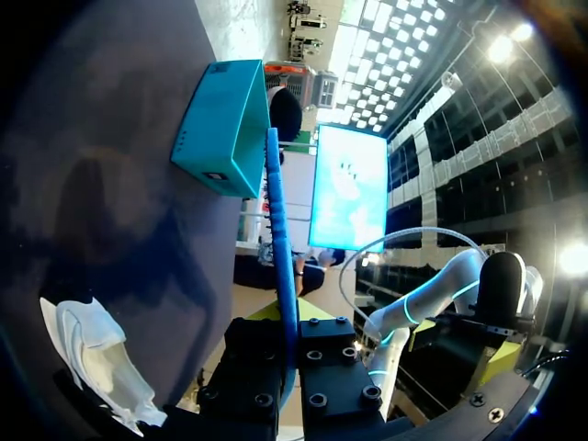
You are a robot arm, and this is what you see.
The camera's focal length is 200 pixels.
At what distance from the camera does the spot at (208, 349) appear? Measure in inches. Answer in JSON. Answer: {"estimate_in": 23}
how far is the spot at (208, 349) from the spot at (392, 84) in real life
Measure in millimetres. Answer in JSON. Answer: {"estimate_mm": 7561}
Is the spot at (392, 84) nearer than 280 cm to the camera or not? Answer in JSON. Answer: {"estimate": false}
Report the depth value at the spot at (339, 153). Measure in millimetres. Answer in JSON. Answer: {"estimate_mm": 1500}
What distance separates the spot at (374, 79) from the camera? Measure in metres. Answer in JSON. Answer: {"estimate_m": 4.64}
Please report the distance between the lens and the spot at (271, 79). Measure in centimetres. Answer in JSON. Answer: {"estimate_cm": 233}
